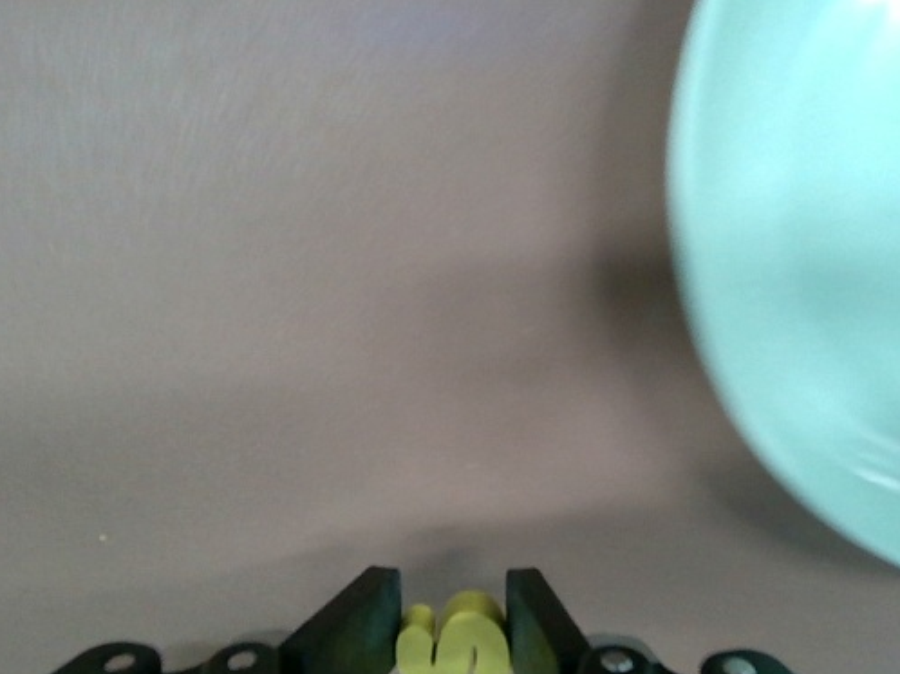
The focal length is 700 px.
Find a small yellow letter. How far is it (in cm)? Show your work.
Pixel: (432, 662)
Edges: (397, 655), (505, 636)
Apparent size = sqrt((505 - 397)^2 + (655 - 636)^2) = 110 px
True size: about 2.3 cm
Distance = focal length * true size / apparent size = 700 * 2.3 / 110 = 14.6 cm
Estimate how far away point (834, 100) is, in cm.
15.1
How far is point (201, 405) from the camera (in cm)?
17.5
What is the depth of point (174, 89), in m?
0.158
